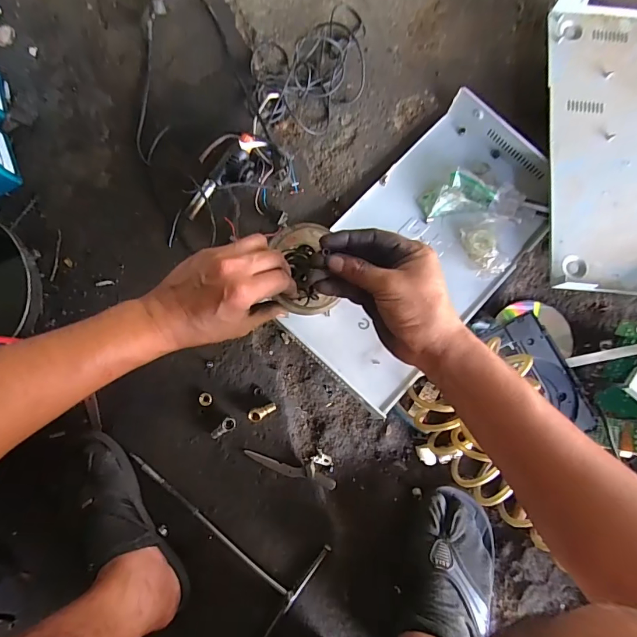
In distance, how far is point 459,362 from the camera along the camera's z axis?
0.337 metres

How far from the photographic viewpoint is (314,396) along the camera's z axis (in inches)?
23.18

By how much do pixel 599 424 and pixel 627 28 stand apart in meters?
0.571

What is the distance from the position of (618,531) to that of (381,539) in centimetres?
34.0

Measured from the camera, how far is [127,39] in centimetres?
64.7

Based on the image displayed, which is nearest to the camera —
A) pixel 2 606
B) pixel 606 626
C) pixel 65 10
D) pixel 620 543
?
pixel 606 626

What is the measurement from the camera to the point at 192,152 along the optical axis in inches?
24.33

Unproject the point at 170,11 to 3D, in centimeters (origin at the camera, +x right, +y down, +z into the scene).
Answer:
(-23.8, -49.2, 64.2)

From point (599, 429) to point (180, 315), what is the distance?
55.6 centimetres

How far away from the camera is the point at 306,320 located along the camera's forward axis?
22.16 inches

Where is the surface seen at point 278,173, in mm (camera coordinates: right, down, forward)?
(-61, -218, 602)

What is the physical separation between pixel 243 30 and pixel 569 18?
486 mm

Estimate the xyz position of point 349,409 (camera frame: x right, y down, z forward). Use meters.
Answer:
(0.046, 0.137, 0.588)

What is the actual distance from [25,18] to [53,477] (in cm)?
77.5

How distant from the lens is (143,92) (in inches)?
25.16

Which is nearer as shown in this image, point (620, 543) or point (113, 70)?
point (620, 543)

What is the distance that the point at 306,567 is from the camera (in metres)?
0.546

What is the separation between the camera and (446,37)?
65.2 cm

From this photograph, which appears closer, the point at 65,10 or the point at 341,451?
the point at 341,451

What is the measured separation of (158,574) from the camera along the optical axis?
0.502 m

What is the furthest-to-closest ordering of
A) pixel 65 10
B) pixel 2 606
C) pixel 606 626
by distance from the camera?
pixel 65 10, pixel 2 606, pixel 606 626

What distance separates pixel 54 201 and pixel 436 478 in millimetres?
743

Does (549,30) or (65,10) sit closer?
(549,30)
